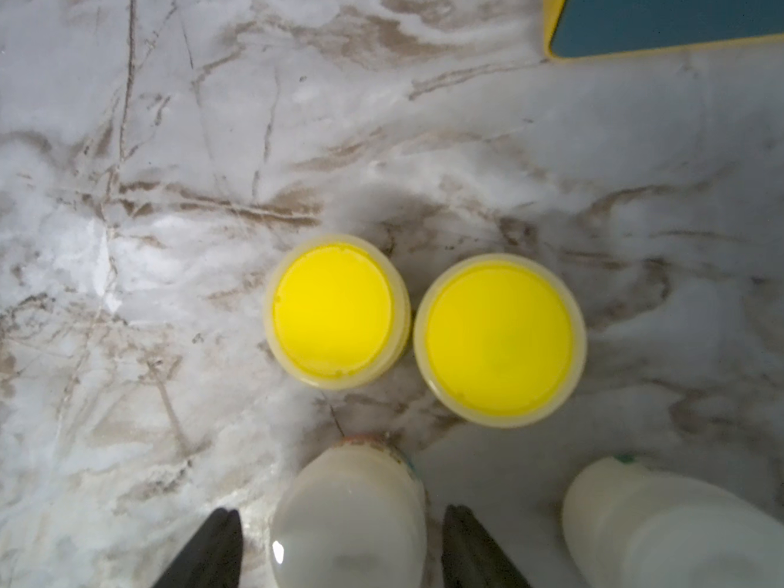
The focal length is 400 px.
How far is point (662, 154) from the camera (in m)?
0.108
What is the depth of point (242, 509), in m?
0.124
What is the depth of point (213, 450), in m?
0.128
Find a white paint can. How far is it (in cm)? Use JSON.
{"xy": [351, 543], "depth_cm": 8.3}
